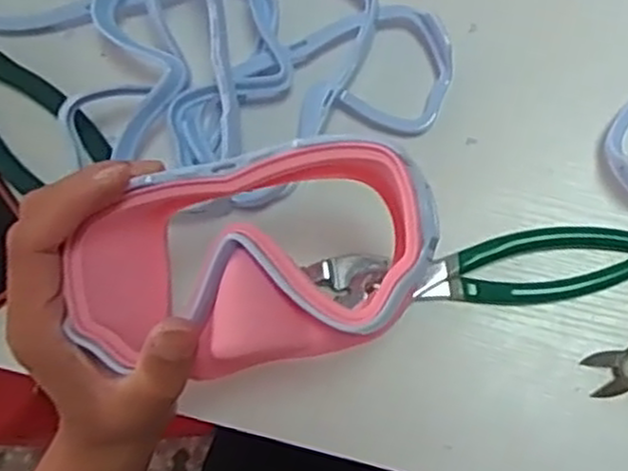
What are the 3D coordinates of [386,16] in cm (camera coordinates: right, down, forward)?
(4.3, -12.6, 42.7)

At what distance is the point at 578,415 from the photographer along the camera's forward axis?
0.394m

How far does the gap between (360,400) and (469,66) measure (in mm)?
201

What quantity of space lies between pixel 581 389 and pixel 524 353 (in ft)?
0.119

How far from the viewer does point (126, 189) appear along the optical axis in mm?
301

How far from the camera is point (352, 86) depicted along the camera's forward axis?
17.33 inches

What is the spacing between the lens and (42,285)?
11.99 inches

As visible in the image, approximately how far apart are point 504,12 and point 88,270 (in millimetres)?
276

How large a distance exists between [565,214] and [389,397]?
153mm

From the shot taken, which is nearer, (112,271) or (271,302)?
(271,302)

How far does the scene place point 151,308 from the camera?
0.342m

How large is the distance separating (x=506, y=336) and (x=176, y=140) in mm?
216

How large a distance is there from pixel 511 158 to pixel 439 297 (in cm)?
9.9

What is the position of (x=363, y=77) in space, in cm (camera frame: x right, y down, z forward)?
(3.1, -9.4, 44.3)

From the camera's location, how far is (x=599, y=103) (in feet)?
1.437

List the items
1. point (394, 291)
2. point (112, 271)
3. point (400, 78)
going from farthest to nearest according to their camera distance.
point (400, 78) > point (112, 271) > point (394, 291)

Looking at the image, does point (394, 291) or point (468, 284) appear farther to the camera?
point (468, 284)

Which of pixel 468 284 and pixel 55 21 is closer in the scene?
pixel 468 284

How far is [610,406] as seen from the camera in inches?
15.38

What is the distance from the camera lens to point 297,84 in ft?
1.434

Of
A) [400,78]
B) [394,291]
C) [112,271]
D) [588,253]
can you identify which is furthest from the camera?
[400,78]

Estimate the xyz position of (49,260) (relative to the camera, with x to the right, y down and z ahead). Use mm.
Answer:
(-99, 9, 306)

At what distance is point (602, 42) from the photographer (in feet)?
1.415
